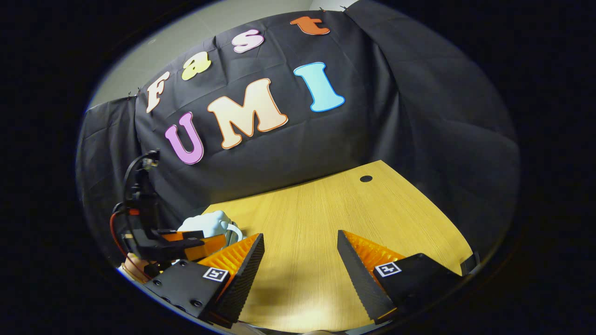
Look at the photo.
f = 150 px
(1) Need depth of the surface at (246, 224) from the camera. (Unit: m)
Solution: 0.596 m.
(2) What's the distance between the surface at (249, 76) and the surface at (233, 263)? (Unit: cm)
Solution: 83.6 cm.
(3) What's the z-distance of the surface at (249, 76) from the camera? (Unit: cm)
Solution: 58.4 cm.
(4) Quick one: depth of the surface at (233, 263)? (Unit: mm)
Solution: 89 mm.
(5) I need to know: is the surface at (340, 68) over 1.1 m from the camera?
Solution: No.
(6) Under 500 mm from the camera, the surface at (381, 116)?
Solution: No.
